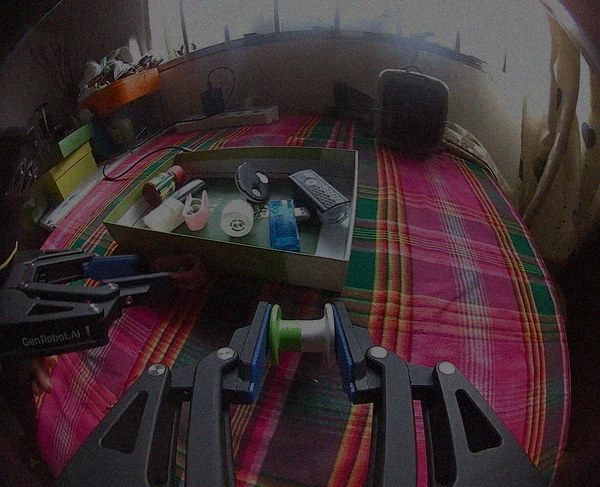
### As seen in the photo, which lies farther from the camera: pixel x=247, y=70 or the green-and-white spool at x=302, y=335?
pixel x=247, y=70

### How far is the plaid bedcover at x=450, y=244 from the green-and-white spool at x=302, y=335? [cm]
16.4 centimetres

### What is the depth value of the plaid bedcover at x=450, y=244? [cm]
18.0 centimetres

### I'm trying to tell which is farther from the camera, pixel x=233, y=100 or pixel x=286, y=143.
pixel x=233, y=100

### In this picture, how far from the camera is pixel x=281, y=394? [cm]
11.2 centimetres

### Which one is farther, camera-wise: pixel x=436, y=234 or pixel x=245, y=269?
pixel x=436, y=234

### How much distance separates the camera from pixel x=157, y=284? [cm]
12.8 centimetres

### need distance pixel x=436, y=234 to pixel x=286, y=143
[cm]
25.2 centimetres

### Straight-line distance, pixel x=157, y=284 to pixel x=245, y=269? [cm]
6.3 centimetres

